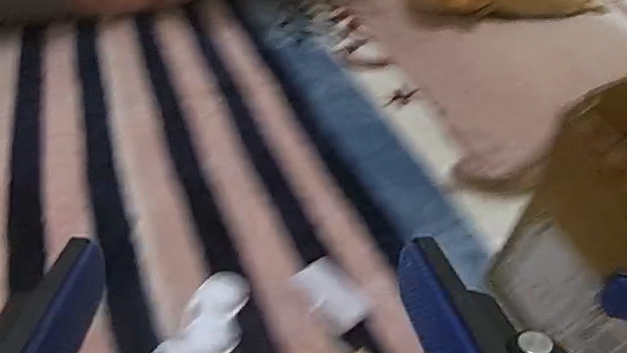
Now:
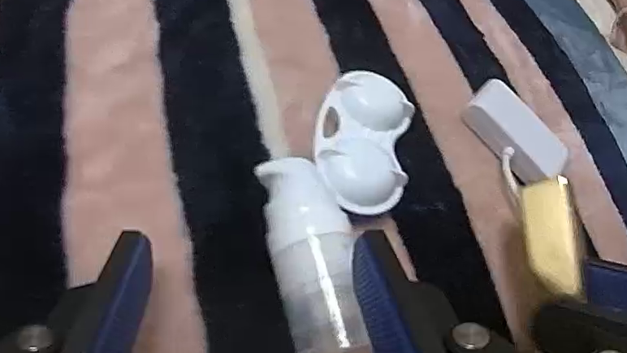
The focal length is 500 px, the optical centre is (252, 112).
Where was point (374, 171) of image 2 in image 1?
[219, 335]
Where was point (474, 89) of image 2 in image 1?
[304, 265]
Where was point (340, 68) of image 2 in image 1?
[210, 271]
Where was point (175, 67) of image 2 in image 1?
[110, 291]
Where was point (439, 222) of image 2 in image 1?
out of view
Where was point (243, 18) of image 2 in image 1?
[147, 252]
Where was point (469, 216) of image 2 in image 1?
out of view
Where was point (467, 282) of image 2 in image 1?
out of view
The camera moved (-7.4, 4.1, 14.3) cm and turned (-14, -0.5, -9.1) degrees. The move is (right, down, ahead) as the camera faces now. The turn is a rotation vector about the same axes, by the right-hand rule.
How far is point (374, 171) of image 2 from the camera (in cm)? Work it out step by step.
In image 1: (219, 335)
Lens distortion: too large to triangulate
Depth by eye ≈ 15.8 cm
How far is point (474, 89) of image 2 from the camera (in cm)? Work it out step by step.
In image 1: (304, 265)
Lens distortion: too large to triangulate
Depth by eye ≈ 21.3 cm
